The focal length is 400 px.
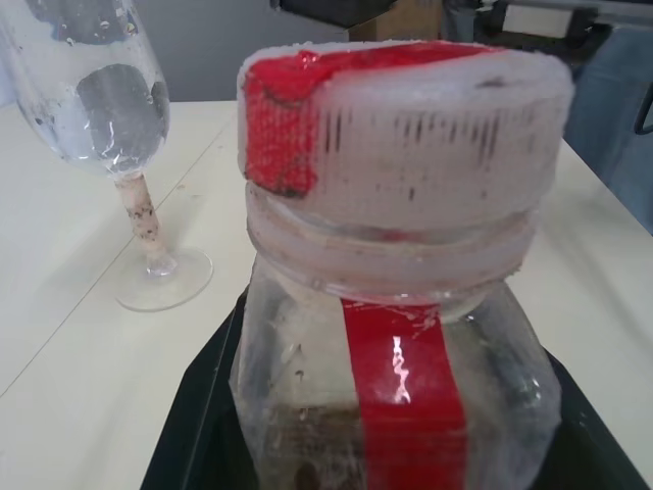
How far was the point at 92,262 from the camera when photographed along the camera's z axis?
315 millimetres

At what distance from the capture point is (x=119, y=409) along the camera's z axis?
208mm

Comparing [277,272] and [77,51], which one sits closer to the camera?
[277,272]

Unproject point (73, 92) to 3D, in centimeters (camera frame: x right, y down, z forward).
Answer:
(-12.1, -7.3, 19.2)

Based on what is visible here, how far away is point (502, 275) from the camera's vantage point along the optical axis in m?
0.063

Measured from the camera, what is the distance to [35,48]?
182mm

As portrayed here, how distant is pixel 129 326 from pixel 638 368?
0.291m

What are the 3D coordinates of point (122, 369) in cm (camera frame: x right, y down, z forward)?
(-11.7, 7.0, 23.0)

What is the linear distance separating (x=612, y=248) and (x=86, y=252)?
1.307ft

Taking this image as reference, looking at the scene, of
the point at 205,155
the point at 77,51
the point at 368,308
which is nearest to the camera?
the point at 368,308

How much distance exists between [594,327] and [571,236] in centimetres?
9.2

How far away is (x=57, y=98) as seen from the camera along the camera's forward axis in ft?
0.632

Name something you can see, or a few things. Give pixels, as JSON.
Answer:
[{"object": "wine glass", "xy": [98, 92]}]

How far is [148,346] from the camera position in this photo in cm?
24.2

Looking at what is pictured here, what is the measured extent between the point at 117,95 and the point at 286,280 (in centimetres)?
18.6

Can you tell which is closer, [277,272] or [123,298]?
[277,272]

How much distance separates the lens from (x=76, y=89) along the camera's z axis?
192mm

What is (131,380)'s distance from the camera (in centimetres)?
22.3
